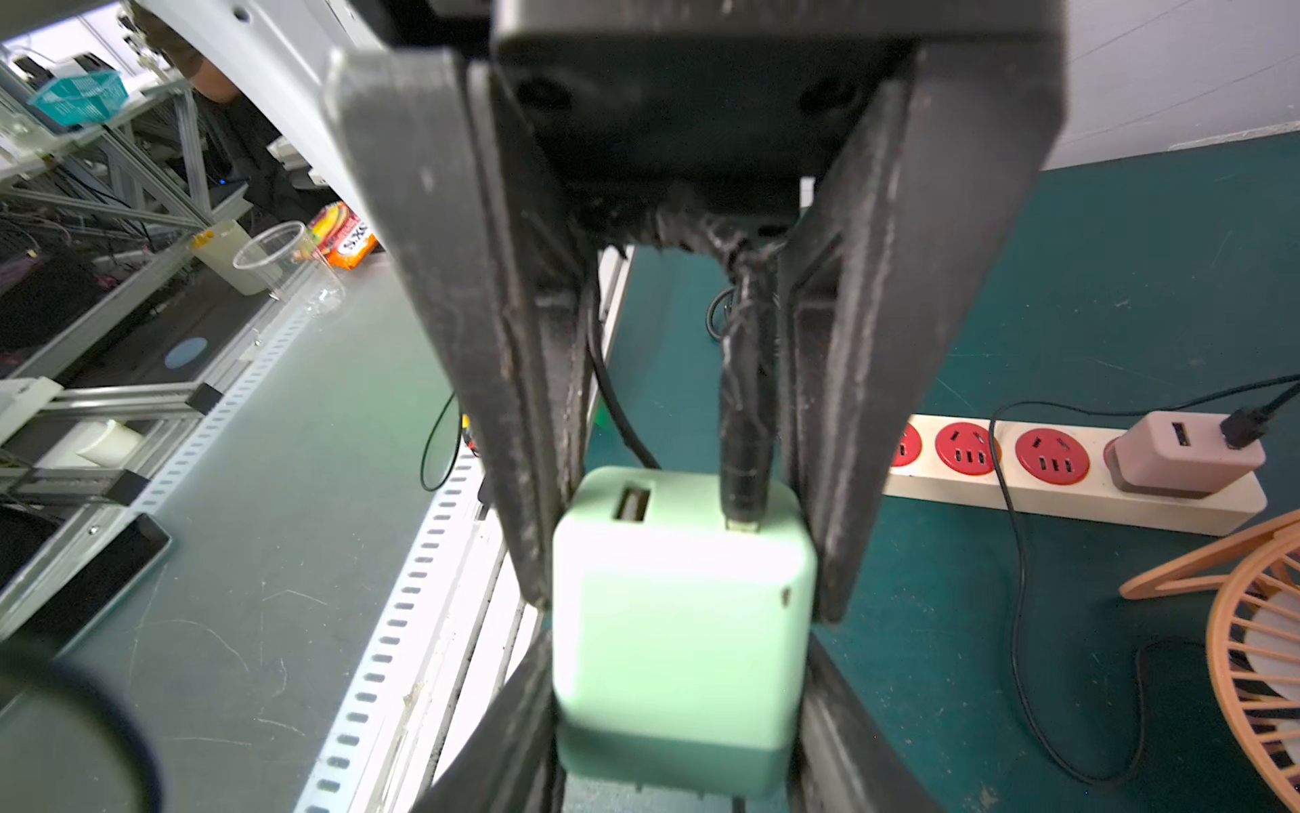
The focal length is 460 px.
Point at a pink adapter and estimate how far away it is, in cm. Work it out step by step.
Location: (1189, 454)
Edges: (1183, 497), (1186, 412)
Apparent size = √((1186 - 1183)² + (497 - 412)²) = 85 px
Physical size ≈ 4.5 cm
Distance = focal length · physical size / apparent size = 460 · 4.5 / 85 = 24.4 cm
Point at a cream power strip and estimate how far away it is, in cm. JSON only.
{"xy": [1041, 486], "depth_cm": 27.9}
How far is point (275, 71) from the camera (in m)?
0.20
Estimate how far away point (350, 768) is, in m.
0.29
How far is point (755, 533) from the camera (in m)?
0.07
